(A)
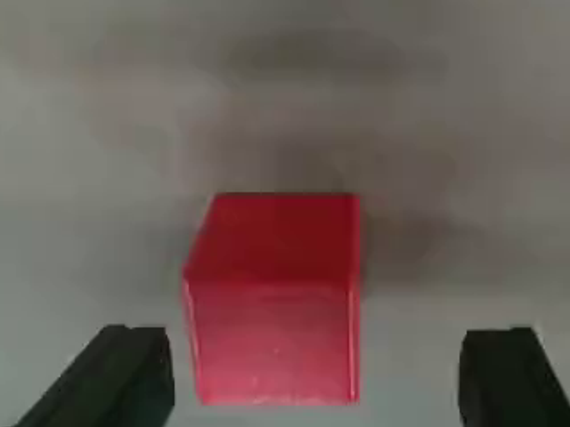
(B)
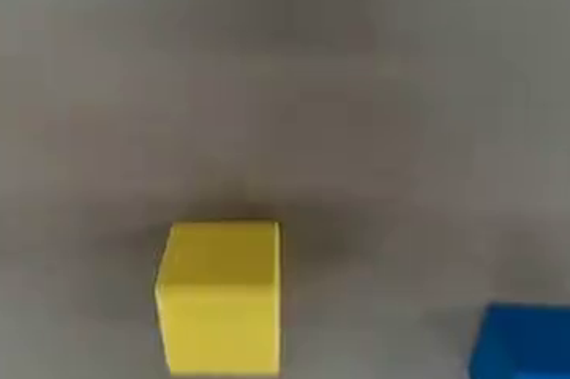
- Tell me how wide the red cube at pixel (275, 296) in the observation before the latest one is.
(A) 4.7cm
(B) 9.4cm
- (A)
